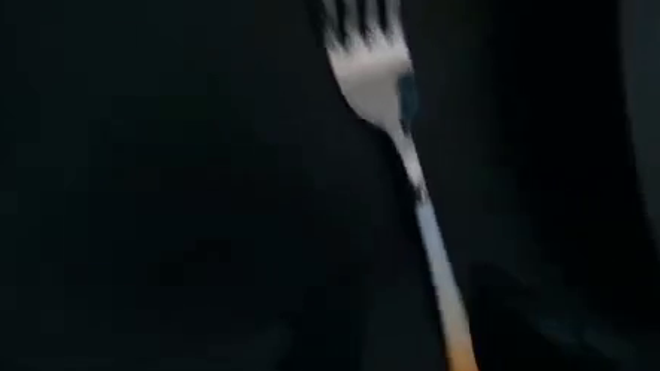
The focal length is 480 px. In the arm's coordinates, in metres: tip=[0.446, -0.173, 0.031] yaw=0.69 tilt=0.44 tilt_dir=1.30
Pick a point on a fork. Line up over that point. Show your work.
Fork: pixel (397, 122)
Spot straight below the gripper: (368, 253)
Gap right in the image: about 0.008 m
Gap up in the image: about 0.038 m
Image right, in the arm's axes = (cos(yaw), sin(yaw)) = (cos(0.69), sin(0.69)) = (0.771, 0.637)
Image up, in the arm's axes = (-sin(yaw), cos(yaw)) = (-0.637, 0.771)
Move = gap right * image right + gap up * image up = 0.008 * (0.771, 0.637) + 0.038 * (-0.637, 0.771) = (-0.018, 0.034) m
Goal = tip + move = (0.446, -0.173) + (-0.018, 0.034) = (0.428, -0.139) m
Distance to move = sqrt((-0.018)^2 + 0.034^2) = 0.038 m
Lined up to begin with (within 0.02 m)? 0.038 >= 0.02, so no
